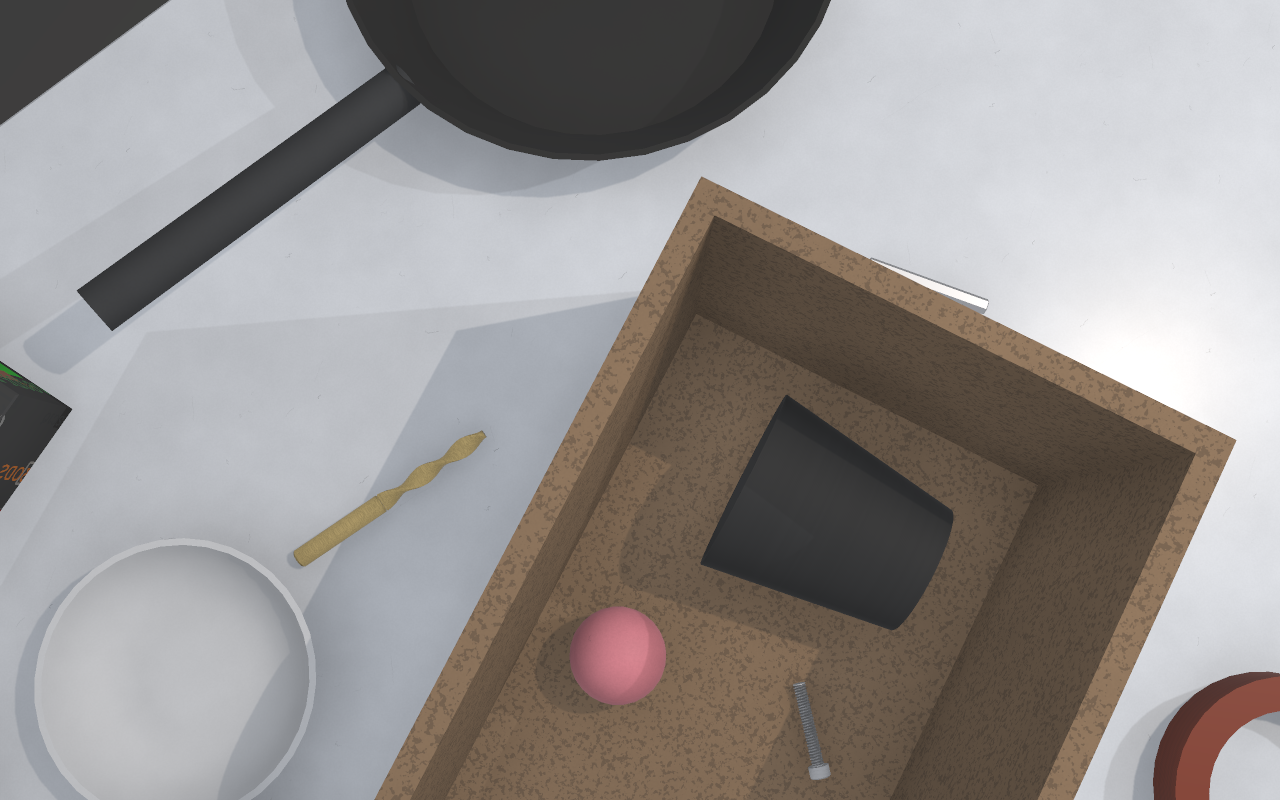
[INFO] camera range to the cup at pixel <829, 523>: 19.5 in
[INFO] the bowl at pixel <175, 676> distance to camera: 22.2 in
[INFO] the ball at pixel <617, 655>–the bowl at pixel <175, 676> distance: 8.2 in
